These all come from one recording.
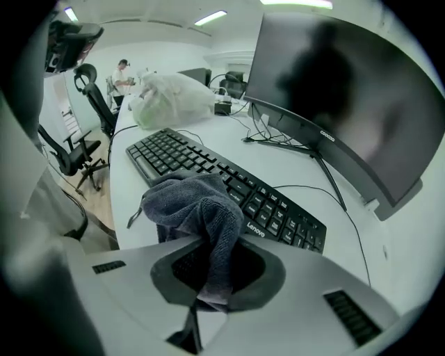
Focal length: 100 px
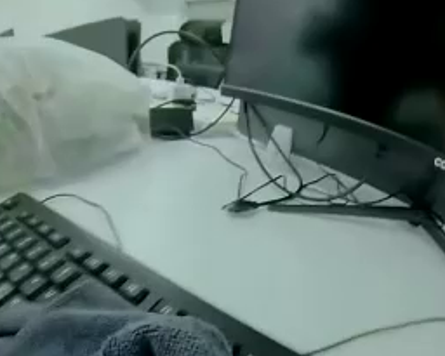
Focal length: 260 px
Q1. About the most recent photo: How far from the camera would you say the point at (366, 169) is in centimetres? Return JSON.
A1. {"estimate_cm": 40.2}

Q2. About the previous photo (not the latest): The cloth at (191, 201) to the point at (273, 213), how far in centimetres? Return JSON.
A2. {"estimate_cm": 11.4}

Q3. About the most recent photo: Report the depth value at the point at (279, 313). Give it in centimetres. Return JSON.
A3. {"estimate_cm": 17.2}

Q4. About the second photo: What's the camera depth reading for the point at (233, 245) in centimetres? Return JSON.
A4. {"estimate_cm": 24.0}

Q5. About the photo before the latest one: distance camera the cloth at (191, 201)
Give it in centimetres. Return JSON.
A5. {"estimate_cm": 10.8}

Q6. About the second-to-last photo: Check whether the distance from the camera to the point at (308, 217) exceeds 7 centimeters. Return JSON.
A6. {"estimate": true}

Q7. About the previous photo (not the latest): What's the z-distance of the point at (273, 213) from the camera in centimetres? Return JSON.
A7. {"estimate_cm": 13.8}

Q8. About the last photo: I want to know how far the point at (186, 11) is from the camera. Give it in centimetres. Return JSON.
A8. {"estimate_cm": 426.4}

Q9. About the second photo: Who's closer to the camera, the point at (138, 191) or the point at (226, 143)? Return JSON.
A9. {"estimate": "point at (138, 191)"}

